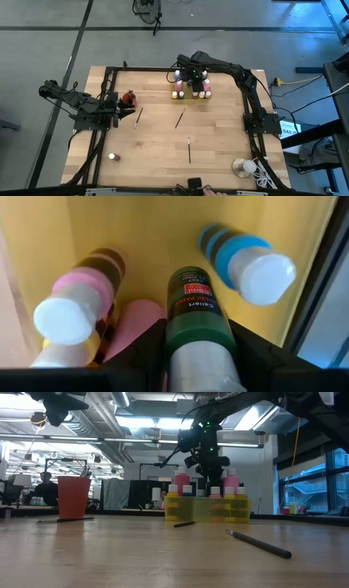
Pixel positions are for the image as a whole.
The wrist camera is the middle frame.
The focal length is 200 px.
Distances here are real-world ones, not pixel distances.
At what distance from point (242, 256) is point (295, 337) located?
0.573 ft

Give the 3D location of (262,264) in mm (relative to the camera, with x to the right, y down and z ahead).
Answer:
(40, -14, 88)

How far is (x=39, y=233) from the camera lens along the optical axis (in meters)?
0.170

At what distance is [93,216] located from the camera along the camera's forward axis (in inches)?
6.57

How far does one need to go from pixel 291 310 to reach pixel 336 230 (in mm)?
90

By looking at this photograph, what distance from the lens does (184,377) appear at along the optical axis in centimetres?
6.5

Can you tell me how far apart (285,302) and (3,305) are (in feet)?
0.965

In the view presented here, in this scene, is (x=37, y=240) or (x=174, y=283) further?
(x=37, y=240)

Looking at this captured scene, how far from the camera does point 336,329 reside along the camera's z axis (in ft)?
0.776

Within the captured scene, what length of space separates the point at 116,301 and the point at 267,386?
0.555 ft

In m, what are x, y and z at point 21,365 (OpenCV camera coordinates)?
(-0.179, 0.084, 0.231)

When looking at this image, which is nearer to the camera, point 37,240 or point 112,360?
point 112,360

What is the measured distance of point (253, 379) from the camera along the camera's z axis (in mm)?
70

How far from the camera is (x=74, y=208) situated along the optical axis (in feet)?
0.534

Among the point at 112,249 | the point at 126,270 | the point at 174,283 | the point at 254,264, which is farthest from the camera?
the point at 126,270

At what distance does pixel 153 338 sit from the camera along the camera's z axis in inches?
3.13

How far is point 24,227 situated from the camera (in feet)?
0.549

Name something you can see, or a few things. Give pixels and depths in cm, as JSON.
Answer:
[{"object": "pink-banded bottle", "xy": [79, 305], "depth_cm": 9.4}, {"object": "green paint bottle", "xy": [197, 316], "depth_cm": 8.4}, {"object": "blue-banded bottle", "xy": [243, 262], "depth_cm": 9.5}]
